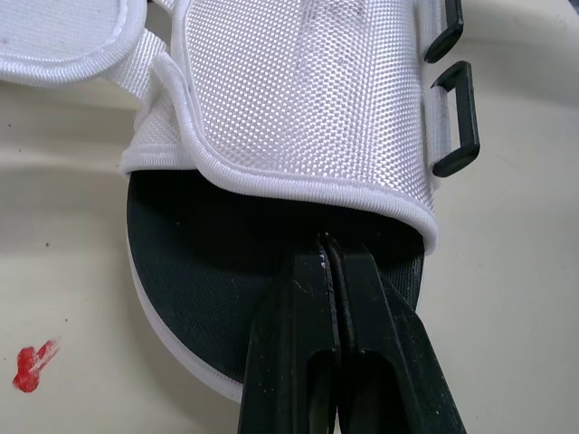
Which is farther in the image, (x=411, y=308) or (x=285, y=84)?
(x=285, y=84)

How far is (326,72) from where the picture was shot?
0.317 feet

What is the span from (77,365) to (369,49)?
0.127 m

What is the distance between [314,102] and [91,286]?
0.301 ft

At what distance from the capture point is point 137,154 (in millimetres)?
101

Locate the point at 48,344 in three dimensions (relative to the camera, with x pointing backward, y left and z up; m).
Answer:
(-0.107, 0.074, -0.039)

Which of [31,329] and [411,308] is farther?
[31,329]

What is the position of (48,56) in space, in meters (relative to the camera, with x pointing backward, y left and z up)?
(-0.096, 0.066, 0.044)

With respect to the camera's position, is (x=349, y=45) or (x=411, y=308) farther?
(x=349, y=45)

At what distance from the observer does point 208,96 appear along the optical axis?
0.319 ft

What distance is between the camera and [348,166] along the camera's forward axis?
8.5 centimetres

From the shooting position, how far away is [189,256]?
0.329 ft

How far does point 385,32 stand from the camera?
0.346 feet

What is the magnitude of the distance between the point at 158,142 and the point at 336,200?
0.170ft

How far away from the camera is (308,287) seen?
0.066 meters

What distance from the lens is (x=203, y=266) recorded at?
0.099 m

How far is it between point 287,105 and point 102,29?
0.202 feet

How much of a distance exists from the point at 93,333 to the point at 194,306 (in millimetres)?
41

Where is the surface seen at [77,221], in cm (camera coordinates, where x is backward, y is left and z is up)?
(-12.7, 7.7, -0.1)

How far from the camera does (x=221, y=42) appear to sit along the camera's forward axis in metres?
0.105
